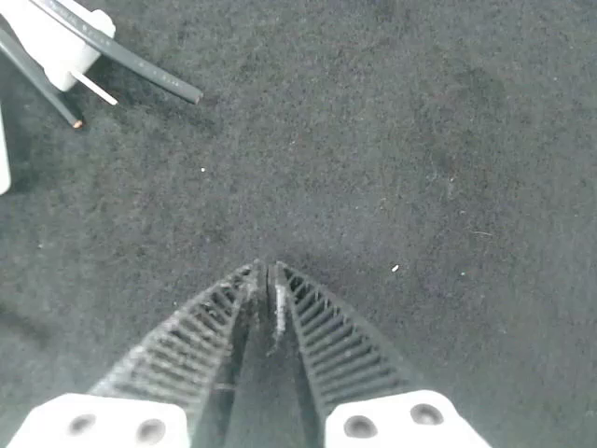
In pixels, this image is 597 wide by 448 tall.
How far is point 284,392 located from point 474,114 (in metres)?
0.11

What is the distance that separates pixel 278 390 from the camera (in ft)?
0.42

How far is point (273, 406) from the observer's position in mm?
129

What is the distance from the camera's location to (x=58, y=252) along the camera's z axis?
0.12 metres

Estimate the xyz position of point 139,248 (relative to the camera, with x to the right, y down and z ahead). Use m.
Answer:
(-0.051, 0.007, 0.126)

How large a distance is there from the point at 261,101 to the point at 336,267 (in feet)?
0.19

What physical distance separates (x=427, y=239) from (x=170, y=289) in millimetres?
85

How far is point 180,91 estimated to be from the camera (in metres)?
0.12

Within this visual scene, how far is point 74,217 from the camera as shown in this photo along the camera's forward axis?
0.12m

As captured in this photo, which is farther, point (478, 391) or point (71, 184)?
point (478, 391)

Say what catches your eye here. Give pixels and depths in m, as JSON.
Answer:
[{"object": "stray plug", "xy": [65, 56], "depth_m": 0.118}]

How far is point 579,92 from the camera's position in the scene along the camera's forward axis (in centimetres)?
15.8

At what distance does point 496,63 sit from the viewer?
0.15m

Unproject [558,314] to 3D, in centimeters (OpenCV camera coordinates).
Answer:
(9.0, 3.2, 15.2)

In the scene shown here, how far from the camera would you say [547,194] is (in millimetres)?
153

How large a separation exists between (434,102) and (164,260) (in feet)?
0.34
